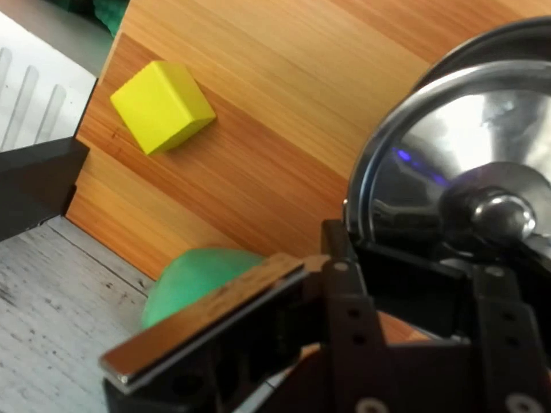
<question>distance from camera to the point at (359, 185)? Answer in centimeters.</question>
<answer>Looks like 15.1 cm.</answer>
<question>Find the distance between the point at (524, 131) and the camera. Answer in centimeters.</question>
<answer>Close to 13.2 cm.</answer>
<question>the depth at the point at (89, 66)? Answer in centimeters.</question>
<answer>The depth is 22.6 cm.</answer>
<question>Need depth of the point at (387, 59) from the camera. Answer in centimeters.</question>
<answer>18.3 cm.</answer>
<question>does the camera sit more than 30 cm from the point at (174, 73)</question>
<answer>no</answer>
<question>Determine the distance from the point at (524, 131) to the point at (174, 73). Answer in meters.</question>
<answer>About 0.141 m apart.</answer>
